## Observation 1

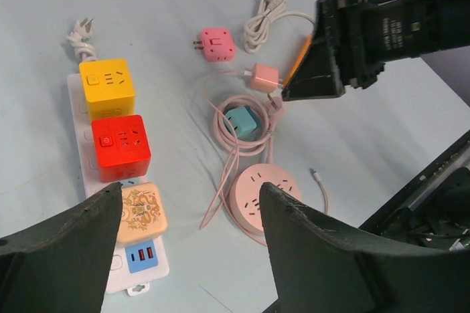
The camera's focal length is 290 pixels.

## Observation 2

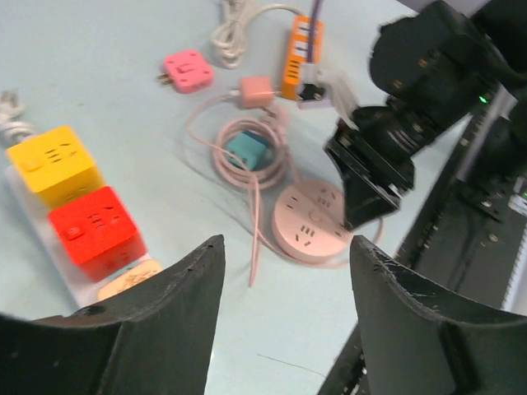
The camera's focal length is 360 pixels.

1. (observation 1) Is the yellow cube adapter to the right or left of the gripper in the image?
Left
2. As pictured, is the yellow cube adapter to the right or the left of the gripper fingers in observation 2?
Left
